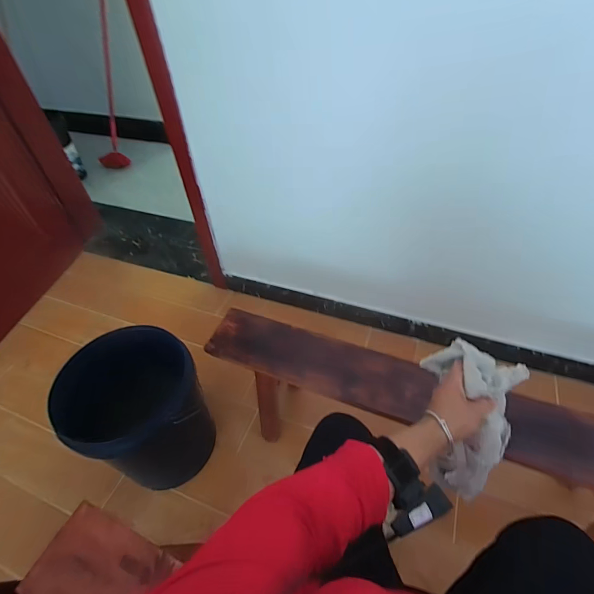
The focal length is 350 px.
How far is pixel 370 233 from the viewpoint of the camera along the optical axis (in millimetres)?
1099

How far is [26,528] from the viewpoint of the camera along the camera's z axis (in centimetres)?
103.8

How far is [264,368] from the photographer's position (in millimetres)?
862

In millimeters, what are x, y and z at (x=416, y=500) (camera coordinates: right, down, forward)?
(130, 221, 386)

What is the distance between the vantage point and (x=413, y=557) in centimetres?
83.4

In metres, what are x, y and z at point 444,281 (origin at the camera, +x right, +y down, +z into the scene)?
(0.460, -0.050, 1.107)

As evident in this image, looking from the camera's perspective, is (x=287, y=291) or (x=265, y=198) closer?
(x=265, y=198)

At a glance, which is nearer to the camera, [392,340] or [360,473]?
[360,473]

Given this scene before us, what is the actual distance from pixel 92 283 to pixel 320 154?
44.97 inches

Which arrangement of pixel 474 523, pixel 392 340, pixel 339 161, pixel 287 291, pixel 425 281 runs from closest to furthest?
pixel 474 523
pixel 339 161
pixel 425 281
pixel 392 340
pixel 287 291

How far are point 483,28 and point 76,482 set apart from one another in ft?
5.593

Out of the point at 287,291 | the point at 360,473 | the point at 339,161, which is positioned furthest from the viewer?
the point at 287,291

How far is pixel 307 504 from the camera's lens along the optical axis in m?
0.343

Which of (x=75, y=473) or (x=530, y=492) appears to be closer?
(x=530, y=492)

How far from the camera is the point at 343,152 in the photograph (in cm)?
100.1

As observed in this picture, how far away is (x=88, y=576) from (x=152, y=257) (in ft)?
4.293

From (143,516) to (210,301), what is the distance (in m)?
0.795

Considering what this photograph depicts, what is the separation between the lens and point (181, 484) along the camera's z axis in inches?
37.54

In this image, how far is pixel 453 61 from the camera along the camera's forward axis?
87.7 cm

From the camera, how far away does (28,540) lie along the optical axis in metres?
1.023

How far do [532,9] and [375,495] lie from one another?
1.034 m

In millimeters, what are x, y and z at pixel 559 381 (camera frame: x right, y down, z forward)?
(808, 259, 1090)

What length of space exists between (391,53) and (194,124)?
1.816ft
